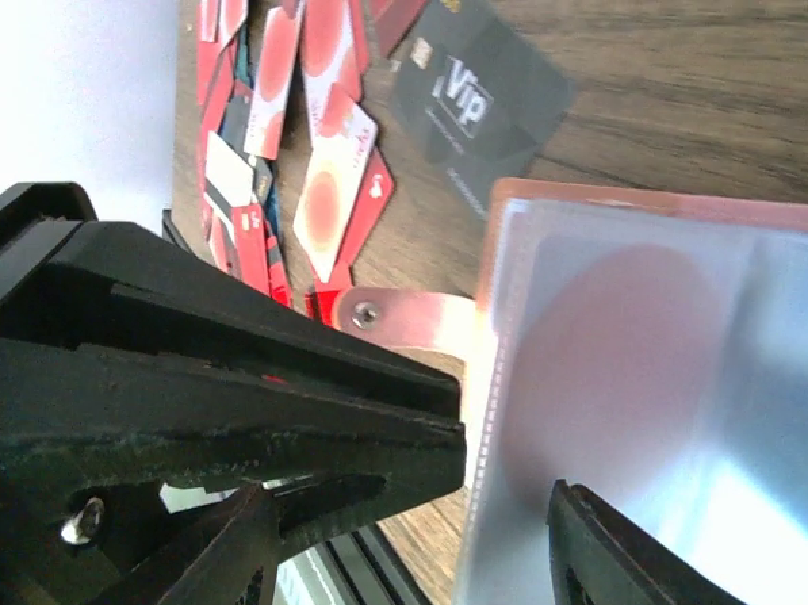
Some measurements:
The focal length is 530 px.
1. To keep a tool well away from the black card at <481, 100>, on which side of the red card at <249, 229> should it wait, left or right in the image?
Left
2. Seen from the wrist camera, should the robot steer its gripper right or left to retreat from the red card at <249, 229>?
Right
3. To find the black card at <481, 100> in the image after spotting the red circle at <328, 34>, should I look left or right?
Right
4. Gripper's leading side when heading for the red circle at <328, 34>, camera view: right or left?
Left
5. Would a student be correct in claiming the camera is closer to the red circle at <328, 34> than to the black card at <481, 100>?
No
